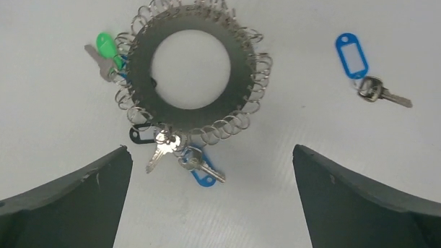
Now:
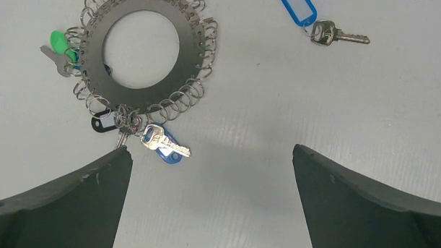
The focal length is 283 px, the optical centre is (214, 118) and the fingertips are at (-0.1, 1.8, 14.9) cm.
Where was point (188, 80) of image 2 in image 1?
[234, 111]
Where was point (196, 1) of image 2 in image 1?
[255, 34]
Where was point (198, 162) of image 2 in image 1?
[230, 188]
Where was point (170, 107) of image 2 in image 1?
[212, 133]
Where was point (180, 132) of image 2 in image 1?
[218, 158]
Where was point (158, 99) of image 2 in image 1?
[201, 123]
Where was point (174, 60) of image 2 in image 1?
[222, 87]
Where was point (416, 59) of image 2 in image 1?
out of view
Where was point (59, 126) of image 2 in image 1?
[95, 129]
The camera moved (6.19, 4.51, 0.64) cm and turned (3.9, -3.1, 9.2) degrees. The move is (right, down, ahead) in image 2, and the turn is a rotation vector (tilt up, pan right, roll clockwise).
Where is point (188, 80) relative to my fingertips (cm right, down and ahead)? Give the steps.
Same point in image 1: (234, 111)
Lens distortion: small
Corrected for the turn = (234, 111) rotated by (-3.9, 3.1, -9.2) degrees = (250, 126)
Disparity in x = 250 - 188 = 62 px
Pixels from centre = 250 - 214 = 36 px
Depth = (focal length × move right - pixels from centre × move ahead) / disparity = (283 × 6.19 - 36 × 0.64) / 62 = (1751.77 - 23.04) / 62 = 1728.73 / 62 = 27.9 cm
Right of the camera = (x - centre x) × depth / focal length = (188 - 214) × 27.9 / 283 = -2.6 cm
Down from the camera = (y - centre y) × depth / focal length = (80 - 118) × 27.9 / 283 = -3.7 cm
Offset = (right, down, depth) - fingertips = (-2.6, -3.7, 27.9) - (-0.1, 1.8, 14.9) = (-2.5, -5.5, 13.0) cm
Would closing now pinch that exact spot? no
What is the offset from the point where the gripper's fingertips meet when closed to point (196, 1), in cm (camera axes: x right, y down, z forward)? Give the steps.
Same point in image 1: (255, 34)
Lens distortion: small
Corrected for the turn = (255, 34) rotated by (-3.9, 3.1, -9.2) degrees = (257, 47)
Disparity in x = 257 - 196 = 61 px
Pixels from centre = 257 - 214 = 43 px
Depth = (focal length × move right - pixels from centre × move ahead) / disparity = (283 × 6.19 - 43 × 0.64) / 61 = (1751.77 - 27.52) / 61 = 1724.25 / 61 = 28.3 cm
Right of the camera = (x - centre x) × depth / focal length = (196 - 214) × 28.3 / 283 = -1.8 cm
Down from the camera = (y - centre y) × depth / focal length = (1 - 118) × 28.3 / 283 = -11.7 cm
Offset = (right, down, depth) - fingertips = (-1.8, -11.7, 28.3) - (-0.1, 1.8, 14.9) = (-1.7, -13.5, 13.4) cm
Would closing now pinch that exact spot? no
